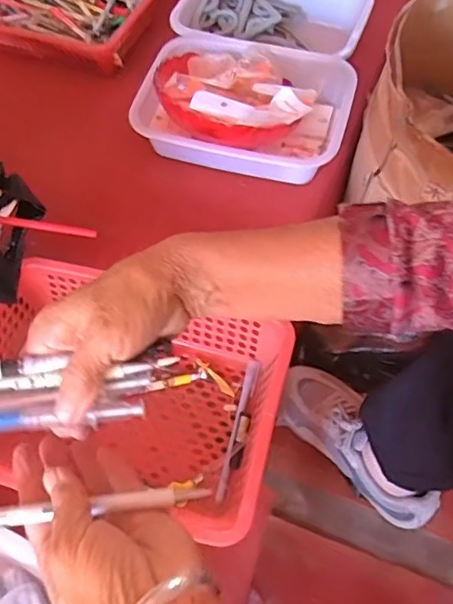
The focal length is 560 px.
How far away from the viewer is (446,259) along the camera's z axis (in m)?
0.313

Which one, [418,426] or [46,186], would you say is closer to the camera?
[418,426]

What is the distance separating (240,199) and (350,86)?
0.754 ft

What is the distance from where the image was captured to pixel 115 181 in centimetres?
82.3

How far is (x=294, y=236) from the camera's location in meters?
0.326

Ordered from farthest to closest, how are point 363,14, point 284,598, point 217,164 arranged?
point 363,14 → point 217,164 → point 284,598

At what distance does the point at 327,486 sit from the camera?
2.447ft

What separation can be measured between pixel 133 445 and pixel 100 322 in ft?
1.107

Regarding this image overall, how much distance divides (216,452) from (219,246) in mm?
331

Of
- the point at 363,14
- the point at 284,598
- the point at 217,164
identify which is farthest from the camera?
the point at 363,14

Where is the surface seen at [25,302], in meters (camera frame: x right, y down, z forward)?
(-0.235, 0.000, 0.646)

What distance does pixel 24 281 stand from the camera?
638 millimetres

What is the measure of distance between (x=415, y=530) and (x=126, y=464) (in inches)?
14.98

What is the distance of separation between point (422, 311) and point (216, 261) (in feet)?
0.405

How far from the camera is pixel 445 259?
12.33 inches

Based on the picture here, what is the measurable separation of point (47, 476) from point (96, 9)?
83.9 centimetres

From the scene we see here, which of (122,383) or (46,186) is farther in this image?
(46,186)

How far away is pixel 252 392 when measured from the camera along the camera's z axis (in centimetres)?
62.3

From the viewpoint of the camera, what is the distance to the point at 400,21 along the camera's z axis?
2.271ft

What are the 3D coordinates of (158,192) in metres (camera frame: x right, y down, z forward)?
(-0.098, -0.157, 0.792)

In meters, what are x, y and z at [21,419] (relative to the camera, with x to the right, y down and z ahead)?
(-0.112, 0.064, 0.301)

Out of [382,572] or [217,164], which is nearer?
[382,572]

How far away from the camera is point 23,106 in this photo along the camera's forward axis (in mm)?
885
